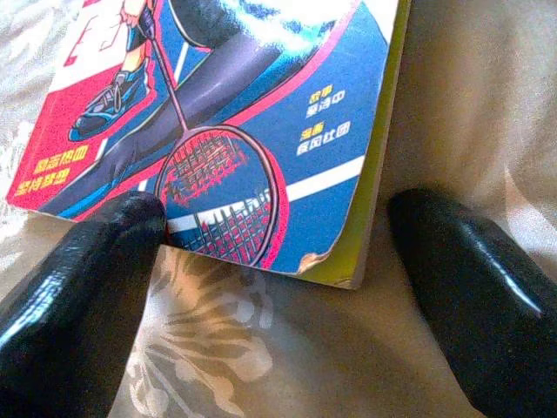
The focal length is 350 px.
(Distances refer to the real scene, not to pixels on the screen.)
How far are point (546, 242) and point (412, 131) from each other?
0.04 metres

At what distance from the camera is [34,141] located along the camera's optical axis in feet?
0.49

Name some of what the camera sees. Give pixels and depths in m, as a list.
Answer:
- comic book [260,112]: 0.094 m
- bed sheet [434,104]: 0.095 m

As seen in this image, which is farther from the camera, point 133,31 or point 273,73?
point 133,31

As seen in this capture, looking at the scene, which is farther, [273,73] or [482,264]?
[273,73]

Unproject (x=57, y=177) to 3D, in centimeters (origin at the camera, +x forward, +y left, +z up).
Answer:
(13.5, 8.5, 1.2)

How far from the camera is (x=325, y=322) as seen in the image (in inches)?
3.62

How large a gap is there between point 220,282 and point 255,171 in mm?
38

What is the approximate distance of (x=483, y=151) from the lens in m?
0.09

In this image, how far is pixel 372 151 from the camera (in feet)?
0.25

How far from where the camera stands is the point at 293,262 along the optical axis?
7.9 cm

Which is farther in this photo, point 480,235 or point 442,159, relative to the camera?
point 442,159

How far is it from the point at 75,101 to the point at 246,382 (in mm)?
128

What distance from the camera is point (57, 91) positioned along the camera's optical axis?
0.15 metres

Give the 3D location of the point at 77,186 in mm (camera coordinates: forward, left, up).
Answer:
(128, 73, 7)

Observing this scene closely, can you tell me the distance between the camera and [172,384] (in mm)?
105

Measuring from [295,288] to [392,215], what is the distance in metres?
0.03

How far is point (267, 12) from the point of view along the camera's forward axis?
0.10 m
